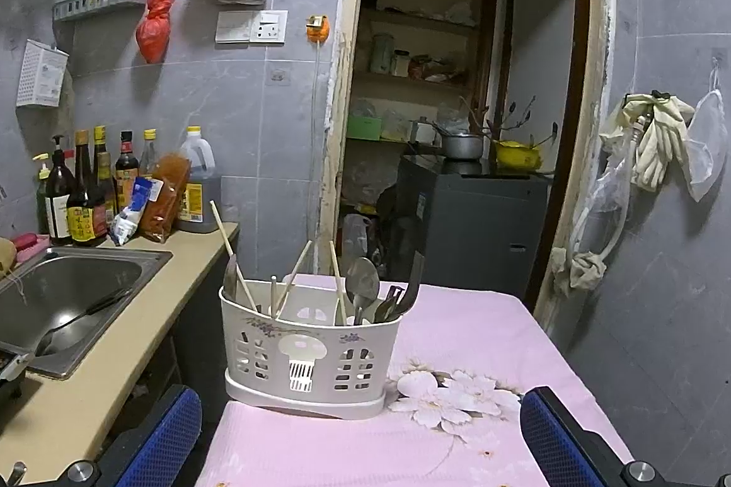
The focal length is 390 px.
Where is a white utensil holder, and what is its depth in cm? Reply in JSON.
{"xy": [308, 350], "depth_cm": 37.1}
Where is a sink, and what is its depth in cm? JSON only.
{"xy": [72, 293], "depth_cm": 69.7}
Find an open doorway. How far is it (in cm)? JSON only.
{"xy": [469, 92], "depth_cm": 199.5}
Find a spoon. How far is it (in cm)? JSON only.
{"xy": [362, 281], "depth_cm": 40.1}
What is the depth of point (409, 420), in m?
0.417
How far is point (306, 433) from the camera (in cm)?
38.7
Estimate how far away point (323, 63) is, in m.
0.815
